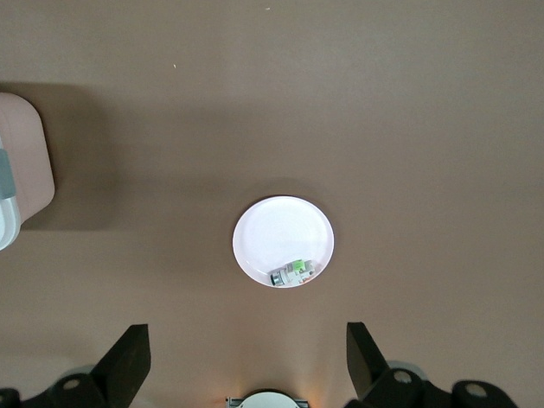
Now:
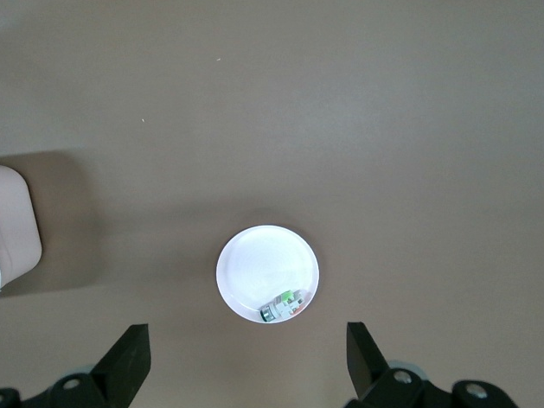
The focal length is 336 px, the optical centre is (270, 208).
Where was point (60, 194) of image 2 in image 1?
[77, 133]
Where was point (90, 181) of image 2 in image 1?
[110, 124]
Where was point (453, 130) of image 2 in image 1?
[498, 126]
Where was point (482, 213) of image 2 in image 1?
[501, 213]
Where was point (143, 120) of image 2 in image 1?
[174, 65]
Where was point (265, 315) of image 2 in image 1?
[275, 280]
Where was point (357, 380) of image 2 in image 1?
on the gripper
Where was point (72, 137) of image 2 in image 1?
[93, 72]
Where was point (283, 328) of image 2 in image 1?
[291, 293]
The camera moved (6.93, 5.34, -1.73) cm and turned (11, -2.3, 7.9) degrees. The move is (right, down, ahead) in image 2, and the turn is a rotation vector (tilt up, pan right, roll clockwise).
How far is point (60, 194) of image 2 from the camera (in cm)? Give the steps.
Match in image 1: (77, 133)
Lens distortion: small
With the camera's turn undone = (77, 133) rotated by (-11, 2.3, -7.9) degrees = (94, 225)
Shift in x = 94 - 60 = 34 px
Pixels from centre = 94 - 270 = -176 px
Depth = (focal length * move right - pixels from centre * move ahead) / shift = (336 * 6.93 - (-176) * (-1.73)) / 34 = (2328.48 - 304.48) / 34 = 2024 / 34 = 59.5 cm
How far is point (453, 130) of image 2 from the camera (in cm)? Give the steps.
Match in image 1: (498, 126)
Lens distortion: small
With the camera's turn undone = (498, 126) rotated by (-11, 2.3, -7.9) degrees = (500, 160)
Shift in x = 500 - 453 = 47 px
Pixels from centre = 500 - 270 = 230 px
Depth = (focal length * move right - pixels from centre * move ahead) / shift = (336 * 6.93 - 230 * (-1.73)) / 47 = (2328.48 - (-397.9)) / 47 = 2726.38 / 47 = 58.0 cm
